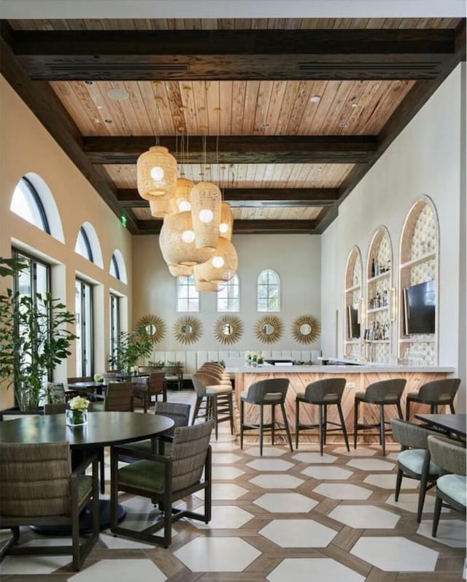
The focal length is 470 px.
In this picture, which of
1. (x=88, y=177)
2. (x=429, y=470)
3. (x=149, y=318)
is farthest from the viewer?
(x=149, y=318)

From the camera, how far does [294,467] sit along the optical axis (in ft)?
15.1

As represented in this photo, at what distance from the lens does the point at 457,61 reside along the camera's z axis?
4863 mm

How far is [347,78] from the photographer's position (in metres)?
5.00

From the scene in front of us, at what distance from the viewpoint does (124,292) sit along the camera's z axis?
11.8 metres

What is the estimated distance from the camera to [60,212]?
266 inches

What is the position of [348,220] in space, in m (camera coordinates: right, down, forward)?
(2.41, -1.47, 9.76)

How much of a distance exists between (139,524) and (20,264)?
2.30 meters

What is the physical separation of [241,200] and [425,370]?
5.84 meters

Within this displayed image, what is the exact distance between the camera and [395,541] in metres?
2.95

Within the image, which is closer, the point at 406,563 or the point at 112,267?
the point at 406,563

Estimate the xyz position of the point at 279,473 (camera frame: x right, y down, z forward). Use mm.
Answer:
(438, 1725, 4406)

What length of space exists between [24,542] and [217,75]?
176 inches

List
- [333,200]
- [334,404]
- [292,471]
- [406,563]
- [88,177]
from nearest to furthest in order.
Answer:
[406,563]
[292,471]
[334,404]
[88,177]
[333,200]

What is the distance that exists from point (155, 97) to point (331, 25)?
7.81 feet

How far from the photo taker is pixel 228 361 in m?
11.0

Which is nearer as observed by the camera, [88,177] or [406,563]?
[406,563]

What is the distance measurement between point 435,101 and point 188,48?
2956mm

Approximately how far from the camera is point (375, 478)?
13.9 ft

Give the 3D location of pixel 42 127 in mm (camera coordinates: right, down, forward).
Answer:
(-2467, -2114, 6027)

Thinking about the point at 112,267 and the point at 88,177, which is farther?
the point at 112,267

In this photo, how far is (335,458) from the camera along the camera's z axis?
4910 mm

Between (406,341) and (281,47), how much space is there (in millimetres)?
4166
